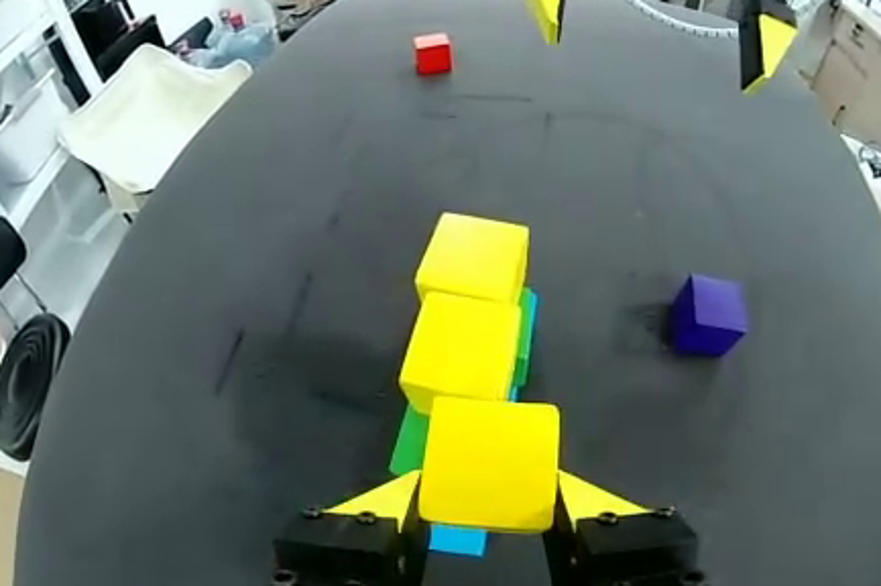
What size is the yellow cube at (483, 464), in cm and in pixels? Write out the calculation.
Real size ≈ 3.1 cm
Edge pixels: (424, 460), (556, 470)
Apparent size = √((556 − 424)² + (470 − 460)²) = 132 px
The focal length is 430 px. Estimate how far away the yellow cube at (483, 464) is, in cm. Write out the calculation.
Distance = focal length × real size ÷ apparent size = 430 × 3.1 ÷ 132 = 10.1 cm
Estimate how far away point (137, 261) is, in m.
0.259
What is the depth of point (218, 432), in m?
0.197
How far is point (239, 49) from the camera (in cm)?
135.0
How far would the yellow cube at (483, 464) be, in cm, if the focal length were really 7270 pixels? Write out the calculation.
Distance = focal length × real size ÷ apparent size = 7270 × 3.1 ÷ 132 = 170.7 cm
